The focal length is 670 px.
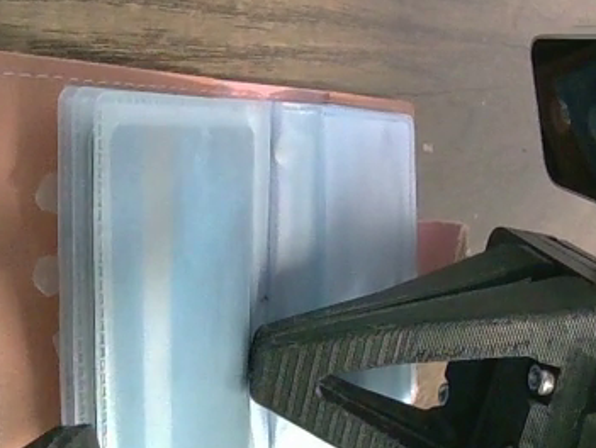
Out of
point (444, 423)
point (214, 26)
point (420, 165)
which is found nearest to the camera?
point (214, 26)

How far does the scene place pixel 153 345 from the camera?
0.12m

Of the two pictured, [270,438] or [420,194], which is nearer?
[270,438]

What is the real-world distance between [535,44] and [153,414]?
128 mm

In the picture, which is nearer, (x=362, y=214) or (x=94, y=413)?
(x=94, y=413)

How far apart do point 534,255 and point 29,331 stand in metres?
0.12

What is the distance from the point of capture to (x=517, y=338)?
14.1 centimetres

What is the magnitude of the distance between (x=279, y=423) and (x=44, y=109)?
0.09 metres

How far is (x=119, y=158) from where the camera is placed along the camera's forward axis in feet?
0.35

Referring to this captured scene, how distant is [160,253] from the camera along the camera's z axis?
118 mm

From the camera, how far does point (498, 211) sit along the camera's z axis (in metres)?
0.32

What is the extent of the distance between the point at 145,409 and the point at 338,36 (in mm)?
117

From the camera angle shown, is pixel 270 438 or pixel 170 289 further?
pixel 270 438

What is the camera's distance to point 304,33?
0.17 meters

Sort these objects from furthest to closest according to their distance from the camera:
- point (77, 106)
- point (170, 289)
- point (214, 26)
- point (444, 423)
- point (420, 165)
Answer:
point (420, 165)
point (444, 423)
point (214, 26)
point (170, 289)
point (77, 106)

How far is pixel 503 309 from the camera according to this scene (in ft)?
0.47

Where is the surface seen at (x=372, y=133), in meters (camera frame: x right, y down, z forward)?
(0.021, -0.025, 0.182)

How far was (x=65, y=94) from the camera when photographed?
100mm

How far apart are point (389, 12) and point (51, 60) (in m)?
0.13

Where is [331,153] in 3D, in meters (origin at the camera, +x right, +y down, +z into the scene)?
(0.009, -0.017, 0.165)

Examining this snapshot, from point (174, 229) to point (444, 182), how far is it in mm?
161

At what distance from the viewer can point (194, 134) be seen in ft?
0.40

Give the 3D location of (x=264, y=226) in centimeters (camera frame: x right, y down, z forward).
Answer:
(-0.7, 0.1, 14.9)
